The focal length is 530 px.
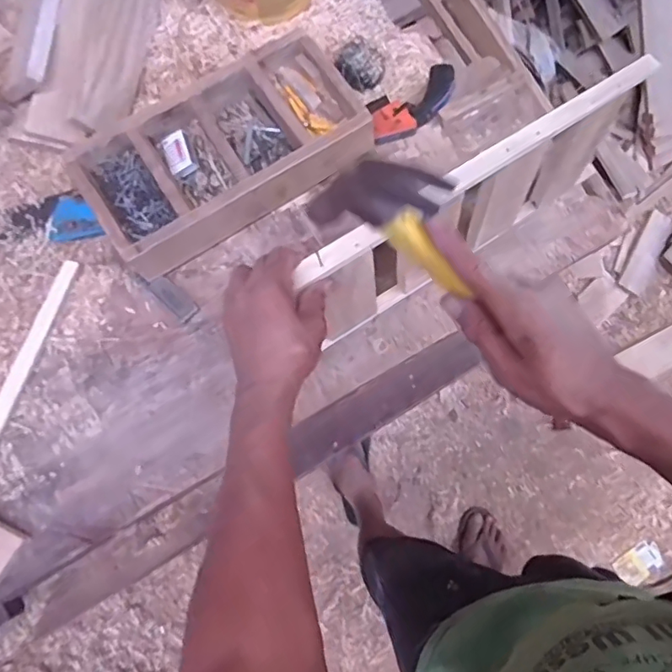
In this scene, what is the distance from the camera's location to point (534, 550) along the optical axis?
4.458 ft

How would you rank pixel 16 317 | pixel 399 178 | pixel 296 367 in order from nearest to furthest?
1. pixel 399 178
2. pixel 296 367
3. pixel 16 317

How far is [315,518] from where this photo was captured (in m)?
1.429

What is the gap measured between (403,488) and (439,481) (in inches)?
3.90

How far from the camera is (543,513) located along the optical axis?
138.1cm

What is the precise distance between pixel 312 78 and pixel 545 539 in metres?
1.240

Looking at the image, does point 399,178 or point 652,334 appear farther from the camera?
point 652,334

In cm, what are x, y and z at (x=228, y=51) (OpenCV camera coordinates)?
(-16.3, -45.0, 84.3)

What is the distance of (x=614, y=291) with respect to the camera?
1406 millimetres

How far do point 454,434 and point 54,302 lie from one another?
1018mm

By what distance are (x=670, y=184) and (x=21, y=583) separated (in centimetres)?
174.4

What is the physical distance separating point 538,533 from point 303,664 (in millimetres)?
1224

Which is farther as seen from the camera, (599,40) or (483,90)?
(599,40)

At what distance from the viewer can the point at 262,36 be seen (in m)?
0.852

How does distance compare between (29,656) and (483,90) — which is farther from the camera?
(29,656)

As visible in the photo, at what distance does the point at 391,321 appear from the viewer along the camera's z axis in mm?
752

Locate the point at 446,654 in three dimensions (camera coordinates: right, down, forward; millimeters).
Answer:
(129, 359, 608)

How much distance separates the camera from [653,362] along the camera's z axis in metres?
1.397

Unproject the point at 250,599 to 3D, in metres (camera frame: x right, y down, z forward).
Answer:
(-0.049, 0.161, 0.346)

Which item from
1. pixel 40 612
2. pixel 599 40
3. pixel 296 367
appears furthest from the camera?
pixel 599 40

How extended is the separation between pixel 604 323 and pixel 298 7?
3.667ft

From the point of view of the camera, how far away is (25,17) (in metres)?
0.826

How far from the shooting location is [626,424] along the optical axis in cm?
34.3
